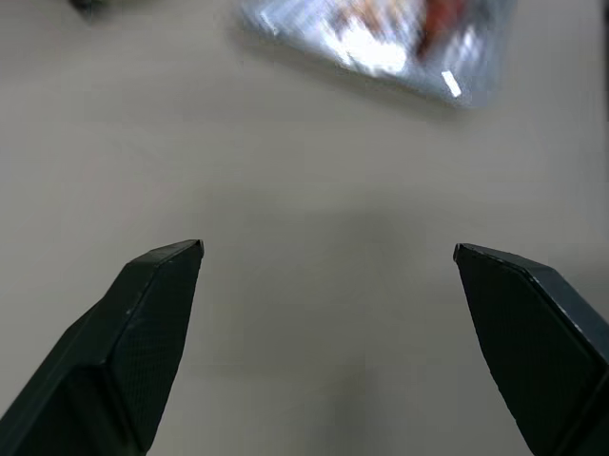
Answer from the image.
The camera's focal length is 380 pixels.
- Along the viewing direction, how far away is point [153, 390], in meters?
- It's roughly 0.069 m from the lens.
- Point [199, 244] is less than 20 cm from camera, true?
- yes
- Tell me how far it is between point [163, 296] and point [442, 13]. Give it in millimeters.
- It comes to 220 mm.
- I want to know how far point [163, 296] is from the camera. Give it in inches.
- Close to 2.9 in.
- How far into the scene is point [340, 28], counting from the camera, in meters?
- About 0.207 m.
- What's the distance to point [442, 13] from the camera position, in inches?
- 8.3 in from the camera.
